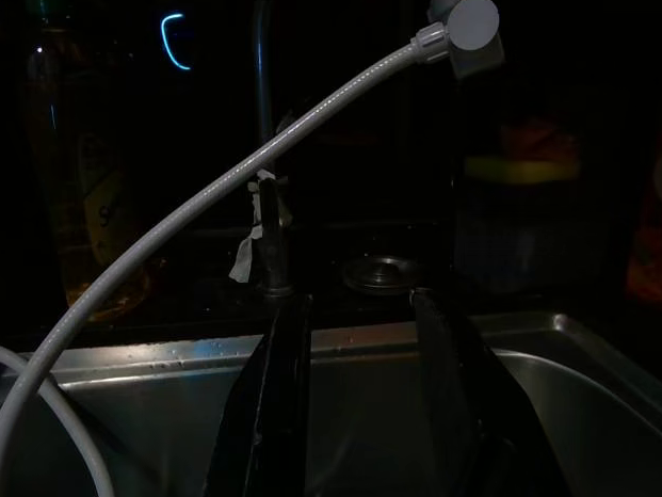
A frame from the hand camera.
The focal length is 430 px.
In the actual world, pixel (x=166, y=318) is how far from pixel (x=538, y=381)? A rough figure will do. Reply in plain English.
Taking depth into account, pixel (x=166, y=318) and pixel (x=538, y=381) are 12in apart.

What depth does the camera see pixel (x=47, y=97) at? A rough figure will do. Reply in plain English.
The camera sees pixel (x=47, y=97) at a depth of 12in.

Pixel (x=166, y=318) is how far from the camera? A rough figure will do. Reply in plain English.
Pixel (x=166, y=318) has a depth from the camera of 15in.

Measure the straight-line distance from pixel (x=25, y=107) to pixel (x=373, y=388). A rough figure will do. Reply in plain English.
The distance separating pixel (x=25, y=107) and pixel (x=373, y=388) is roughly 14in.

How far is pixel (x=538, y=381) from where the picture was taken? A rough figure will do. Reply in plain English.
Pixel (x=538, y=381) is at a depth of 14in.

What's the distance between pixel (x=47, y=97) and pixel (x=396, y=341)? A rough figure will do. Reply in plain English.
Going straight from pixel (x=47, y=97) to pixel (x=396, y=341) covers 13in.

What's the depth of pixel (x=127, y=354) in this frame? A rough figure will do. Reply in plain English.
From the viewpoint of this photo, pixel (x=127, y=354) is 14in away.

What depth does the camera see pixel (x=373, y=388) at? A rough figure will do. Reply in plain English.
From where the picture was taken, pixel (x=373, y=388) is about 14in away.

